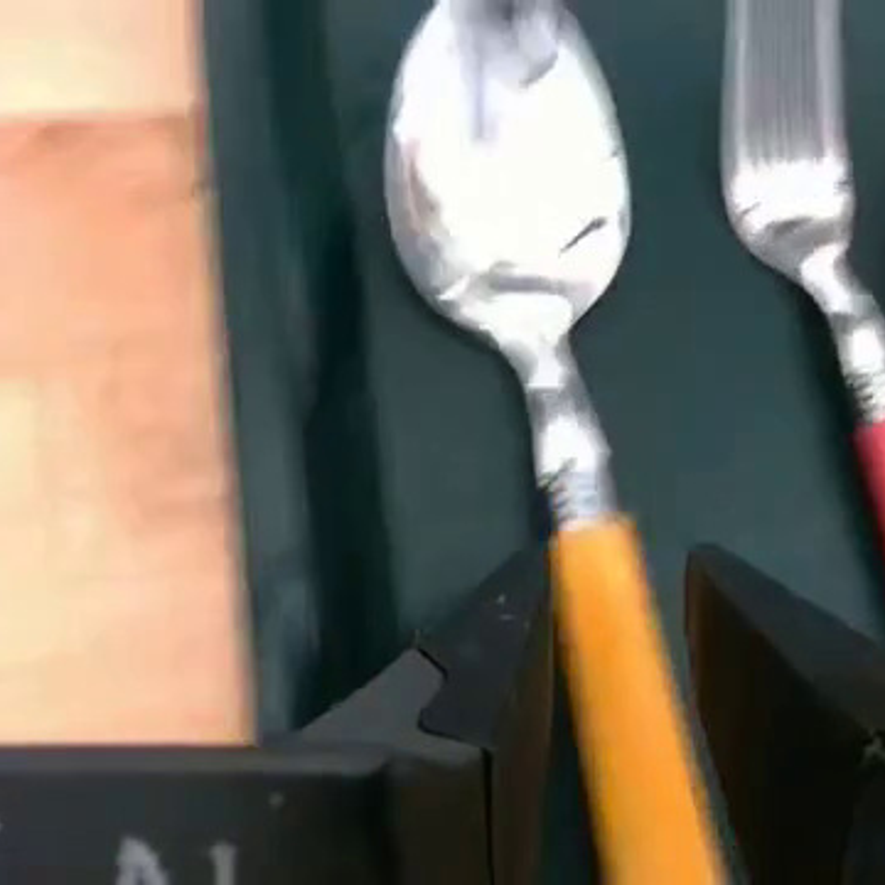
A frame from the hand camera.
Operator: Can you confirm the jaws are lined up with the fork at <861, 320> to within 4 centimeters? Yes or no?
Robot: No.
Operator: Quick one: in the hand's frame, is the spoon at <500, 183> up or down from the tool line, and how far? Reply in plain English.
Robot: Move the gripper 5.2 centimeters up.
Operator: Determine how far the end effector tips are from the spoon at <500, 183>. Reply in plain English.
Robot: The spoon at <500, 183> is 7.0 centimeters away.
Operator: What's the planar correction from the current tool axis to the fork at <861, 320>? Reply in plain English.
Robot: It's 5.0 centimeters right and 2.7 centimeters up.
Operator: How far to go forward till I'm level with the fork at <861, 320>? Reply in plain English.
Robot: 5.4 centimeters ahead.
